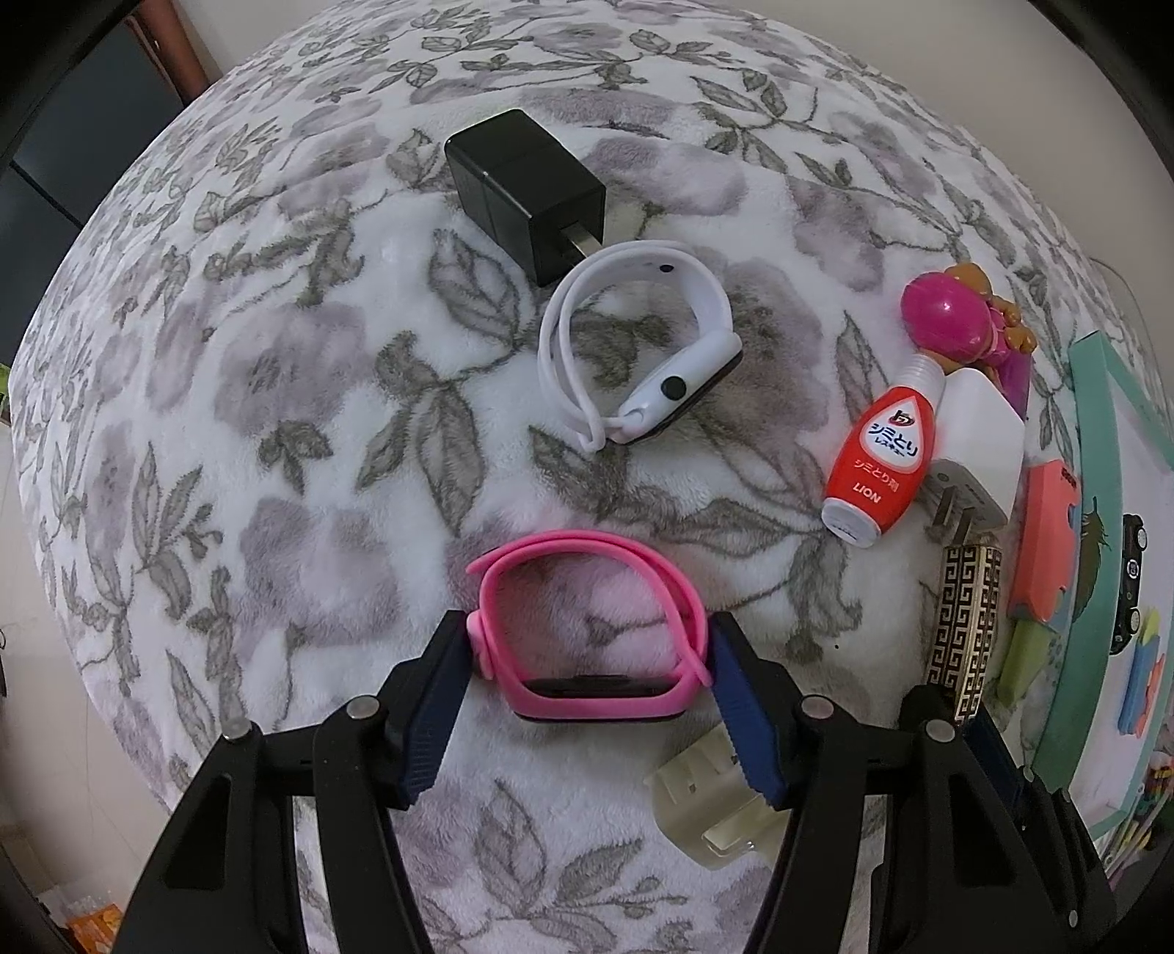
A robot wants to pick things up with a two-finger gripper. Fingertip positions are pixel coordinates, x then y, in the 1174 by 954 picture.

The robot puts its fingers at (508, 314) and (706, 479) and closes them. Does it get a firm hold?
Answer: Yes

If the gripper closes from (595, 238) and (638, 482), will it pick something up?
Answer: No

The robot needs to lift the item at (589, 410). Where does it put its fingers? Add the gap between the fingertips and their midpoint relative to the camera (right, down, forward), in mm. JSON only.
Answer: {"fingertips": [[556, 496], [736, 294]], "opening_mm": 86, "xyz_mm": [21, -35, 122]}

